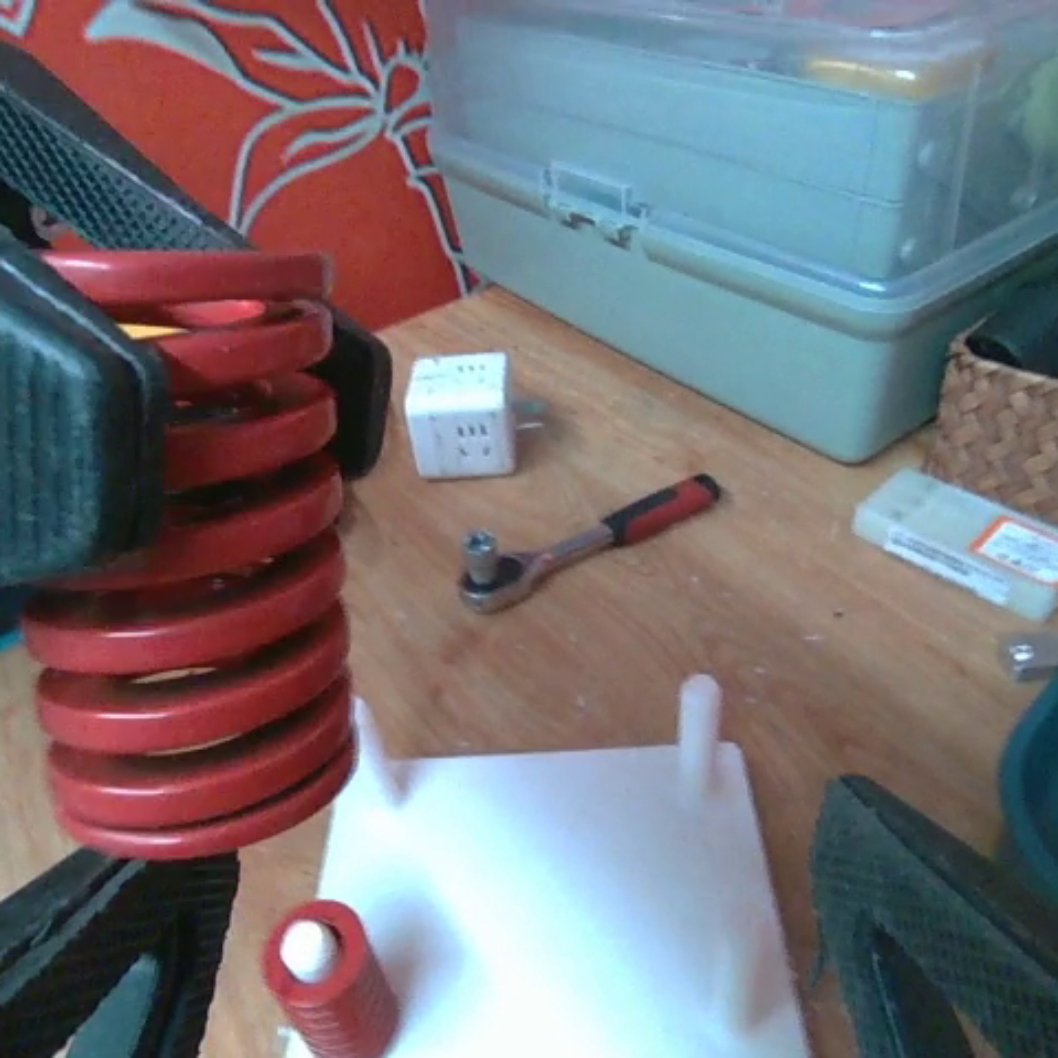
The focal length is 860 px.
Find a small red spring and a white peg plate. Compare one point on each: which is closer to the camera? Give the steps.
Small red spring: pixel (331, 981), depth ~ 23.2 cm
White peg plate: pixel (569, 882), depth ~ 30.1 cm
Compare the depths: 23.2 < 30.1
Closer: small red spring
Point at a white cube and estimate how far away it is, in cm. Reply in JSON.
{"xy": [459, 415], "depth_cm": 48.0}
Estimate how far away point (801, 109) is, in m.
0.40
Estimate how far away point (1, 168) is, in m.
0.10
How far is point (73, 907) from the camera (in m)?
0.07
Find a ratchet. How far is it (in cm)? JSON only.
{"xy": [580, 541], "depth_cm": 44.5}
